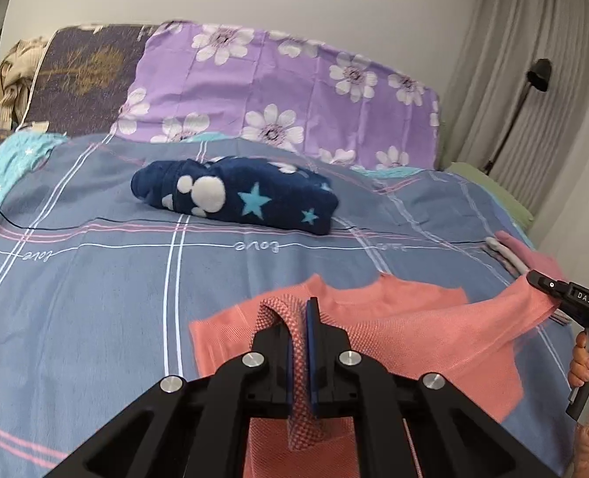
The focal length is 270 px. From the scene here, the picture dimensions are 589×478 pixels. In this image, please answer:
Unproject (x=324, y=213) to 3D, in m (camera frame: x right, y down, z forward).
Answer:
(0.049, -0.041, 0.440)

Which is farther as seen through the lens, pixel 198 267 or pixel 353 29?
pixel 353 29

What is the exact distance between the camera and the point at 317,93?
1.001 metres

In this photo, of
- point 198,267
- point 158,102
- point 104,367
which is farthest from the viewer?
point 158,102

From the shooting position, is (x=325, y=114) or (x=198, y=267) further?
(x=325, y=114)

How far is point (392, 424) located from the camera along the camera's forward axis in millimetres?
49

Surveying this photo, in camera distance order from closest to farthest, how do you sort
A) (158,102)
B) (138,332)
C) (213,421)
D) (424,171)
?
(213,421) < (138,332) < (158,102) < (424,171)

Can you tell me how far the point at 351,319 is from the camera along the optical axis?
0.310 metres

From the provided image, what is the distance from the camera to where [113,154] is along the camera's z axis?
0.548m

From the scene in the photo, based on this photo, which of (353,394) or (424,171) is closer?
(353,394)

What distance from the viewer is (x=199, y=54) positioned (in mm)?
828

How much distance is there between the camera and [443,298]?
0.379 m

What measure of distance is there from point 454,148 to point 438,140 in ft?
0.764

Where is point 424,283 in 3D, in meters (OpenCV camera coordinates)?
(0.212, 0.073, 0.399)

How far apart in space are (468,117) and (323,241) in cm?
148.3

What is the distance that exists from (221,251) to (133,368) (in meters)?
0.199

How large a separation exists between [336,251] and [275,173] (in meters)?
0.164

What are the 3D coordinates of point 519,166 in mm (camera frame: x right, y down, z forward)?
(1132, -368, 964)

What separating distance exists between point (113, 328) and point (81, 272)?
105 millimetres

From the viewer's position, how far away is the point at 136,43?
72.6 centimetres

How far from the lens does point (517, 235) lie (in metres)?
0.762

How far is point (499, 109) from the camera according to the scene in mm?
1041

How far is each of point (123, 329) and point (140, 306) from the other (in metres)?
0.036
